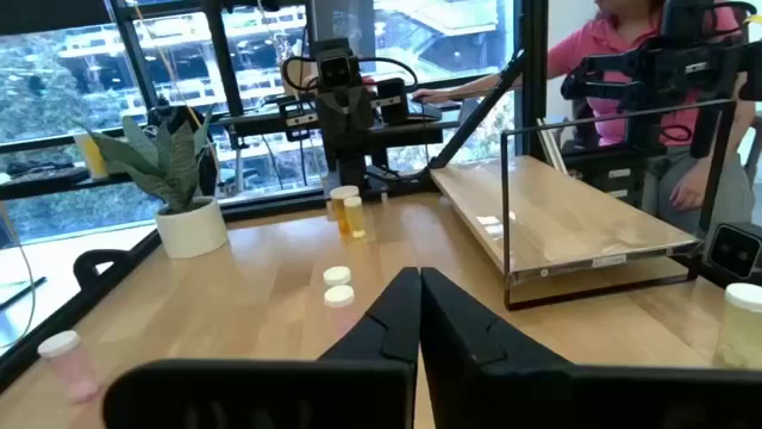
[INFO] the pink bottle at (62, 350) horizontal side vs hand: left
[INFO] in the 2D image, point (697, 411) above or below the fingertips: below
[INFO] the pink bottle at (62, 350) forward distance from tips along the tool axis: 0.17m
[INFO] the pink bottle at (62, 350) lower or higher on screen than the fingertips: lower
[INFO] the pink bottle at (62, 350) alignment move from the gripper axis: left 0.28m, then down 0.16m
